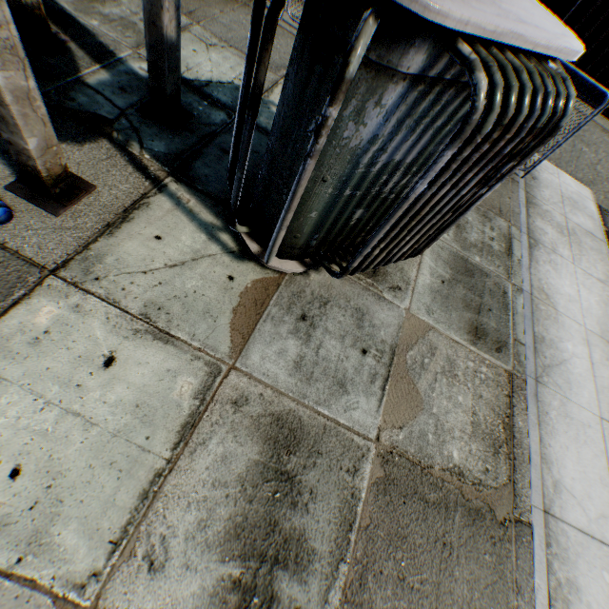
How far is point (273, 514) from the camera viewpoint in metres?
2.88

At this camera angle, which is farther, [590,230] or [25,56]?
[590,230]

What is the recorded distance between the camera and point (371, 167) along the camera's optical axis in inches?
118

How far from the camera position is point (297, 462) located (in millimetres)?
3156

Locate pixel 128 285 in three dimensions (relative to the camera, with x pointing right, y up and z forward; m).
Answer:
(-1.95, 0.21, 3.38)

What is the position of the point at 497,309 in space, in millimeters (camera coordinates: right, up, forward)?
(3416, -93, 5398)

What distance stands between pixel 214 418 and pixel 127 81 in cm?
533

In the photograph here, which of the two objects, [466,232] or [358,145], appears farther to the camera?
[466,232]

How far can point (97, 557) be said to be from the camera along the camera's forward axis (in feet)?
7.76

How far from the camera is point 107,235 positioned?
3559 mm

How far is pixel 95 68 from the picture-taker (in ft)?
15.4

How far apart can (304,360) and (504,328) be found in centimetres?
378

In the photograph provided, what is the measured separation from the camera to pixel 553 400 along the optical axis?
4852 millimetres

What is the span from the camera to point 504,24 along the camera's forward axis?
6.85 feet

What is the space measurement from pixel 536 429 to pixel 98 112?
779 centimetres

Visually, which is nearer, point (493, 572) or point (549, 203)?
point (493, 572)

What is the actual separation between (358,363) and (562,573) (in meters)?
3.40

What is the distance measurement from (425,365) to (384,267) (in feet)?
5.35

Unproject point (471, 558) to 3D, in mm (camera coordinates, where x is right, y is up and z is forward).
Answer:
(1823, -2768, 3324)

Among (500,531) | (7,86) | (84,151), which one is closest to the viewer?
(7,86)

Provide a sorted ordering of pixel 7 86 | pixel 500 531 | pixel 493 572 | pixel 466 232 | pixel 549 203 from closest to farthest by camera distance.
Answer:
pixel 7 86
pixel 493 572
pixel 500 531
pixel 466 232
pixel 549 203

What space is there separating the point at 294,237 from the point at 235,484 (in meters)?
2.68

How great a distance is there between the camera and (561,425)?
466 centimetres
